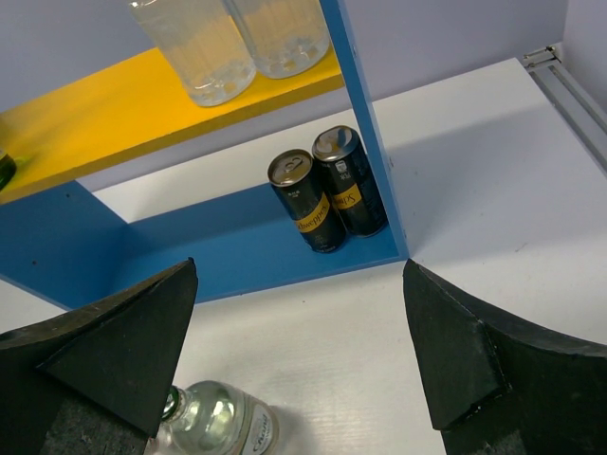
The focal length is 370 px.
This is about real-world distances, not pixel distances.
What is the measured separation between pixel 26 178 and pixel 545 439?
447 mm

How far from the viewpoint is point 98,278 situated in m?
0.61

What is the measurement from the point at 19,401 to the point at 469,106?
0.65 meters

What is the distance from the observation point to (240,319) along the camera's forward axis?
1.672ft

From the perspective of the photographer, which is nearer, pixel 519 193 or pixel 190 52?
pixel 190 52

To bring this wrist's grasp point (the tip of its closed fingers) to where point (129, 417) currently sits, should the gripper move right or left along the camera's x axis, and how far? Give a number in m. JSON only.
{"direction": "left", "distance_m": 0.043}

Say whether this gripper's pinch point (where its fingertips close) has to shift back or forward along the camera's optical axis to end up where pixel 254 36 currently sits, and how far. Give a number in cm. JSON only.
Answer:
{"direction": "forward", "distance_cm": 12.9}

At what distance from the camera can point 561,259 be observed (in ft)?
1.34

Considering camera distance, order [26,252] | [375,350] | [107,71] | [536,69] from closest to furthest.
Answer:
[375,350]
[107,71]
[26,252]
[536,69]

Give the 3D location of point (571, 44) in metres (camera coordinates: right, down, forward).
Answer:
(0.413, -0.289, 0.588)

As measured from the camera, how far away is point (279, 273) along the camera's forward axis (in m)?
0.52

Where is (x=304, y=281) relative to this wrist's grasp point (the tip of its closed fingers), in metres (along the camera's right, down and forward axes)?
(-0.004, 0.057, 0.360)

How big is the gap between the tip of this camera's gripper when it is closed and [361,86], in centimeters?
18.8

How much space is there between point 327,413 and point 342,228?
220 mm

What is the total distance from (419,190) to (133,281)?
0.48 m

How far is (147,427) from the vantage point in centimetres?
10.7

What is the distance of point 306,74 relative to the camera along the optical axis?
0.29 metres

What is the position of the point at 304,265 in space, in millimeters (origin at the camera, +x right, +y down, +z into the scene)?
(-9, 55, 512)

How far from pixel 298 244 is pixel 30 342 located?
0.47 meters

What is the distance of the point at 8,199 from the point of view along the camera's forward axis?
368mm

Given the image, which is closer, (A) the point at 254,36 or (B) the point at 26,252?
(A) the point at 254,36

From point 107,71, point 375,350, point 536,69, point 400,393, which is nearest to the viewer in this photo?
point 400,393

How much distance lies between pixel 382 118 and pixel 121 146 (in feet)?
1.47

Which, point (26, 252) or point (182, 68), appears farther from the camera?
point (26, 252)

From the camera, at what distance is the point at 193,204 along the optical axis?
2.233 ft

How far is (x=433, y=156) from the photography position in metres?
0.56

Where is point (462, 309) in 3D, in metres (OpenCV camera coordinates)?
(0.038, 0.021, 0.094)
